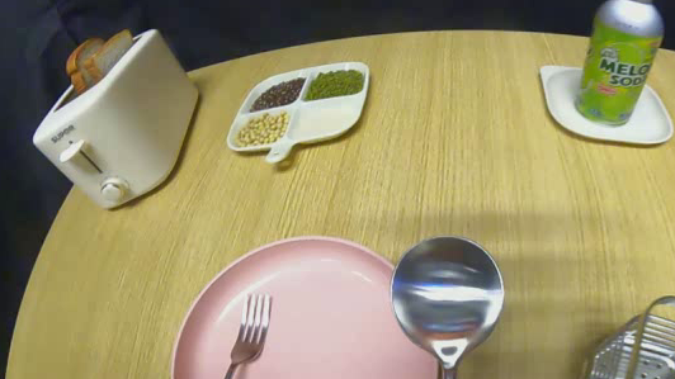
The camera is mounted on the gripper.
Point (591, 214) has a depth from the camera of 30.2 cm.
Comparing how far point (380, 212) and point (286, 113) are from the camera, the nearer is point (380, 212).
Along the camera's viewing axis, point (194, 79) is 71.6 cm out.
